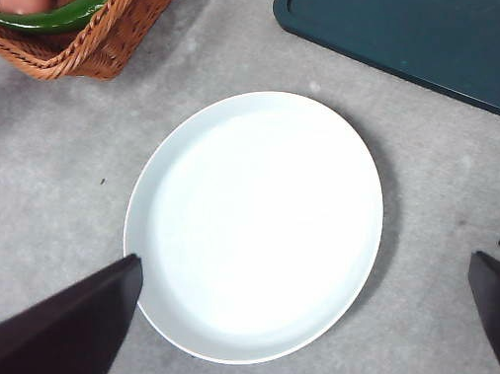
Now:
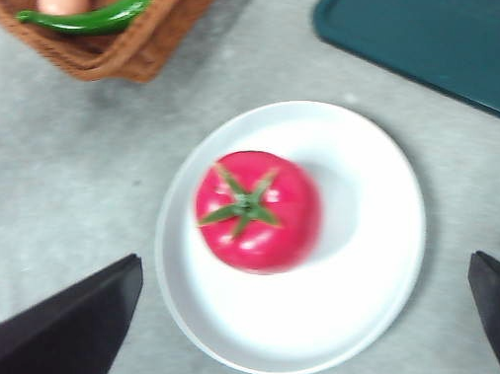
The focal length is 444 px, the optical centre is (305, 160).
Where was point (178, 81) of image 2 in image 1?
[142, 76]
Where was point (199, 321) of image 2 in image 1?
[167, 314]
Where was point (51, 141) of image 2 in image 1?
[16, 142]
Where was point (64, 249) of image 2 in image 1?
[32, 250]
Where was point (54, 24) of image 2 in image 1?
[14, 23]
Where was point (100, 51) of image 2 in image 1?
[60, 50]
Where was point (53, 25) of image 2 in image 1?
[13, 24]
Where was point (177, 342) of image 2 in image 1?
[147, 337]
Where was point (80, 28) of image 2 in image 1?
[40, 26]
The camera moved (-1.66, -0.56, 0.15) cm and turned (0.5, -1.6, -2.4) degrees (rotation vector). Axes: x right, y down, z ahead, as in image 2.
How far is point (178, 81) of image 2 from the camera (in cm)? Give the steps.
Same point in image 1: (142, 76)
Lens distortion: small
With the camera's turn undone = (142, 76) rotated by (-0.5, 1.6, 2.4) degrees = (160, 74)
Shift in x = 160 − 178 = -18 px
Pixels from centre = 160 − 305 = -145 px
Depth = (focal length × move right − pixels from centre × move ahead) ÷ shift = (444 × (-1.66) − (-145) × 0.15) ÷ (-18) = (-737.04 − (-21.75)) ÷ (-18) = -715.29 ÷ (-18) = 39.7 cm
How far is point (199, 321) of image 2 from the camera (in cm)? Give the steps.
Same point in image 1: (167, 314)
Lens distortion: small
With the camera's turn undone = (167, 314) rotated by (-0.5, 1.6, 2.4) degrees = (174, 311)
Shift in x = 174 − 199 = -25 px
Pixels from centre = 174 − 305 = -131 px
Depth = (focal length × move right − pixels from centre × move ahead) ÷ shift = (444 × (-1.66) − (-131) × 0.15) ÷ (-25) = (-737.04 − (-19.65)) ÷ (-25) = -717.39 ÷ (-25) = 28.7 cm
